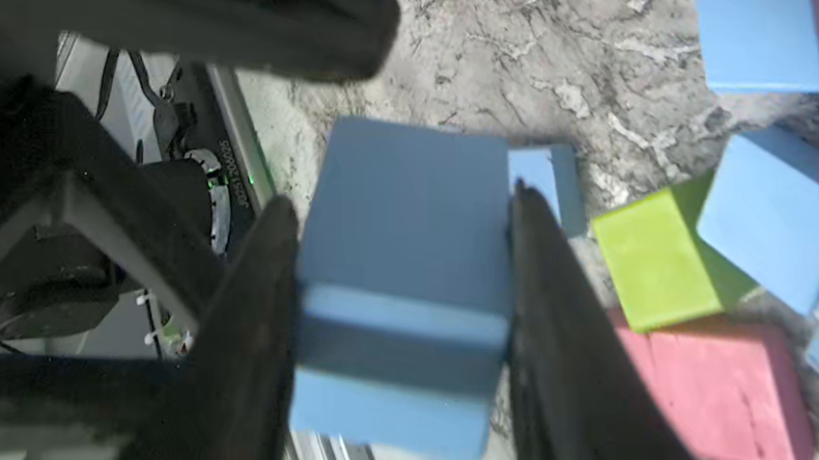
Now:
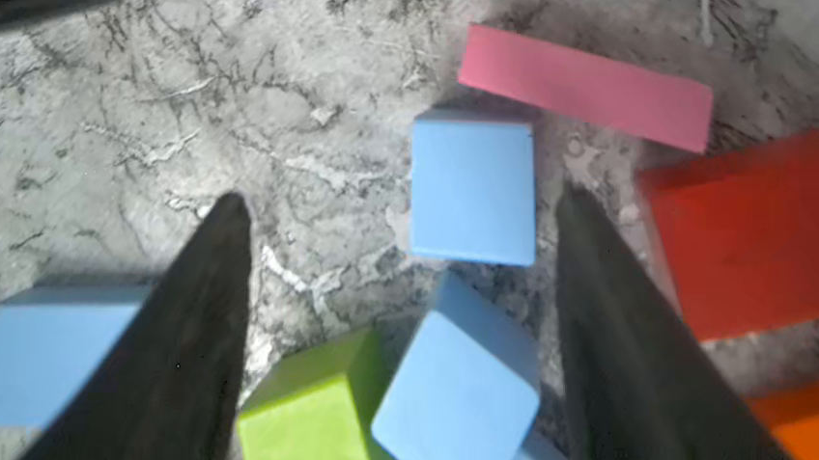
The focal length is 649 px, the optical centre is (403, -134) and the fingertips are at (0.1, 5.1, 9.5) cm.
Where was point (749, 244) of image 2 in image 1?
out of view
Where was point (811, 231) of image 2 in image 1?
out of view
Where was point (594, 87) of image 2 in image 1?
out of view
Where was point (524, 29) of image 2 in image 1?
out of view
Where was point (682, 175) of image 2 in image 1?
out of view
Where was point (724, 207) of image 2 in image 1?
out of view
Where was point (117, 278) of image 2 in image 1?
[508, 140]
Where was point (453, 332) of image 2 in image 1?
[758, 153]
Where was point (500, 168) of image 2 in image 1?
[782, 8]
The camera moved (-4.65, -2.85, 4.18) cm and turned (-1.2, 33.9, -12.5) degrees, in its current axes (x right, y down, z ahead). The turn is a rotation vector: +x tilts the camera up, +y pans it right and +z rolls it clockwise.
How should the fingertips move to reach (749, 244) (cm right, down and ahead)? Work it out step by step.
Same point in image 1: out of view, so can't triangulate
Depth by eye ~ 14.8 cm
Right of the camera ~ 7.9 cm
Down from the camera ~ 8.1 cm
Offset = (right, down, depth) - fingertips = (7.9, 8.1, 14.8) - (0.1, 5.1, 9.5) = (7.8, 3.0, 5.3) cm
Between the fingers? no
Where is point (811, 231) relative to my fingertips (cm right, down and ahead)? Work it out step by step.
Same point in image 1: out of view, so can't triangulate
Depth by eye ~ 14.7 cm
Right of the camera ~ 9.3 cm
Down from the camera ~ 7.8 cm
Offset = (right, down, depth) - fingertips = (9.3, 7.8, 14.7) - (0.1, 5.1, 9.5) = (9.2, 2.7, 5.2) cm
Between the fingers? no
